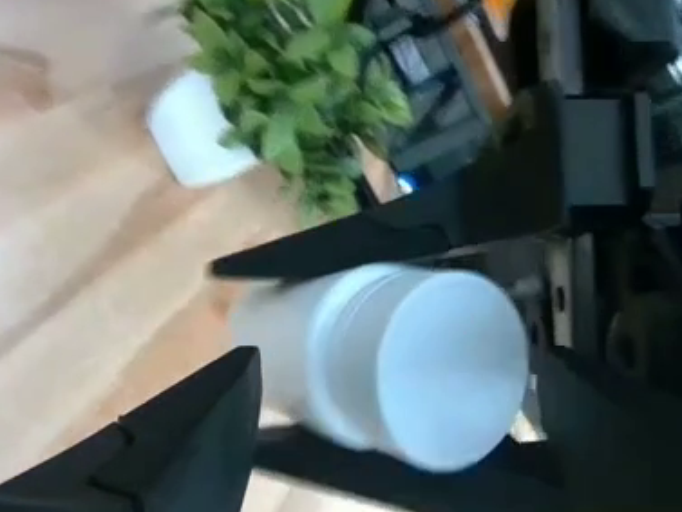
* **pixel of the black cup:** Not in frame.
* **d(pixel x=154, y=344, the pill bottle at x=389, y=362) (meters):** 0.257
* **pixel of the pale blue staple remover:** No pale blue staple remover visible.
